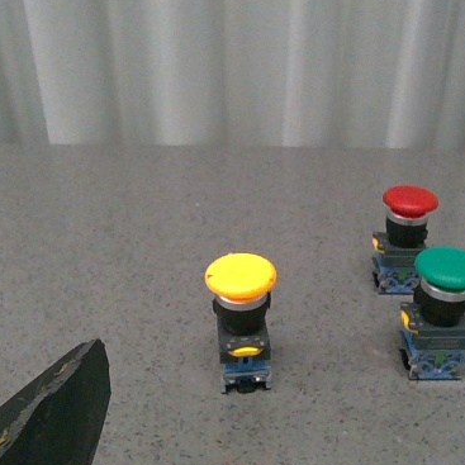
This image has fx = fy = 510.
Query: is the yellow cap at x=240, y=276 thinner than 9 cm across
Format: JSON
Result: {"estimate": true}
